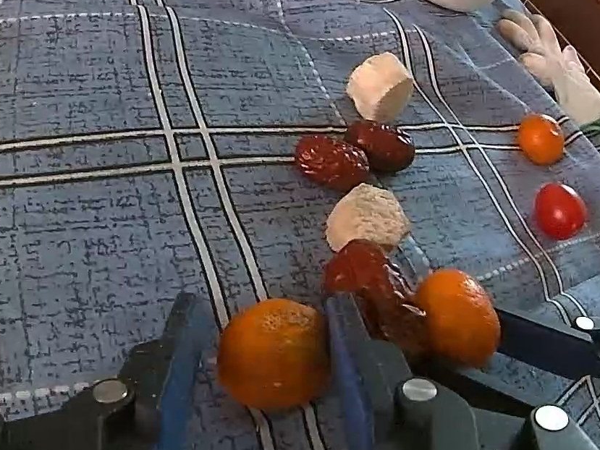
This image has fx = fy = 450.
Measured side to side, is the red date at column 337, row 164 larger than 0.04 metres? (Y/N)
N

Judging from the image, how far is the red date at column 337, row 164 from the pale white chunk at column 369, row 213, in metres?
0.024 metres

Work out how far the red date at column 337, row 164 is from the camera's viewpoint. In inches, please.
6.5 inches

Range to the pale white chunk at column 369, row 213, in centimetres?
15.3 centimetres

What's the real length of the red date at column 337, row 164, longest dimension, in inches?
1.2 inches

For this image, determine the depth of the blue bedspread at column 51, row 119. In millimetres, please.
153 millimetres

